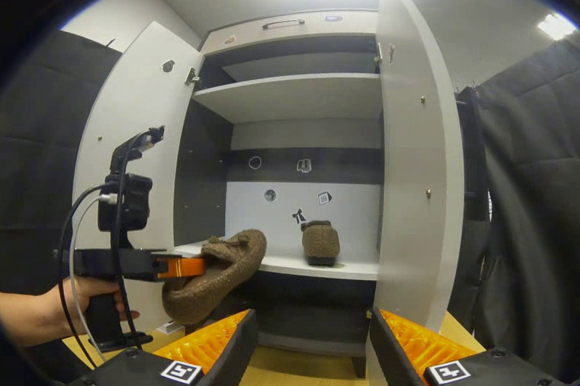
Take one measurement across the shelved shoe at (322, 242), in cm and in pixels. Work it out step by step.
Real span ≈ 7.5 cm
Edges: (302, 246), (339, 240)
Apparent span = √((339 - 302)² + (246 - 240)²) = 37 px
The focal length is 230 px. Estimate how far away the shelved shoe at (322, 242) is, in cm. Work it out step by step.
Distance = focal length × real span / apparent span = 230 × 7.5 / 37 = 46.6 cm
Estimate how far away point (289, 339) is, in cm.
42.6
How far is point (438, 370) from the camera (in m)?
0.062
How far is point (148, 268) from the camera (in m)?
0.195
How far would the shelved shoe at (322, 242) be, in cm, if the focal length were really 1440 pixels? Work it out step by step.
Distance = focal length × real span / apparent span = 1440 × 7.5 / 37 = 291.9 cm
